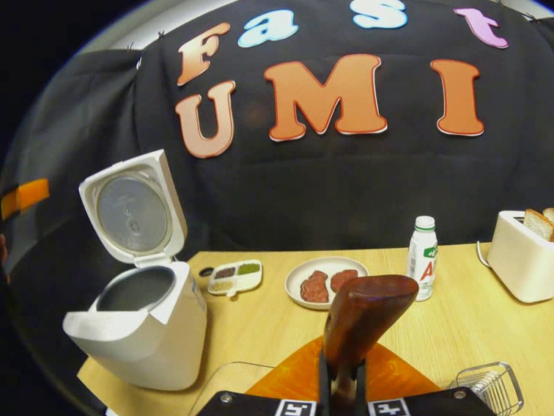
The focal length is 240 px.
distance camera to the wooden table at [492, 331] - 229 millimetres
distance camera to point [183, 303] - 365 millimetres
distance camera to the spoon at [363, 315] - 67 millimetres
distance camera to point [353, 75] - 590 millimetres
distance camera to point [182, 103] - 862 millimetres
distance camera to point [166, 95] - 886 millimetres
